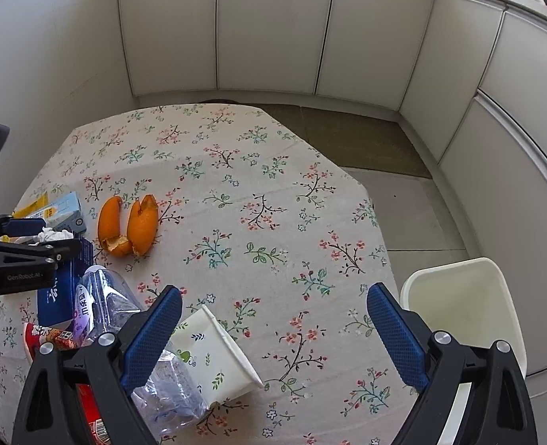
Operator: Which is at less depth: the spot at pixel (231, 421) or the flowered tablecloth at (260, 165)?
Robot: the spot at pixel (231, 421)
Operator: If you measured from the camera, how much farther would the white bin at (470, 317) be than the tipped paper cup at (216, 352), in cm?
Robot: 14.4 cm
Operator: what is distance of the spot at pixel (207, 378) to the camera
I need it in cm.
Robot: 14.4 cm
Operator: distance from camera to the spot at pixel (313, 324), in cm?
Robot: 21.4 cm
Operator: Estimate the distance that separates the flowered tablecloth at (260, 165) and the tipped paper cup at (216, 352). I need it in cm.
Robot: 25.5 cm
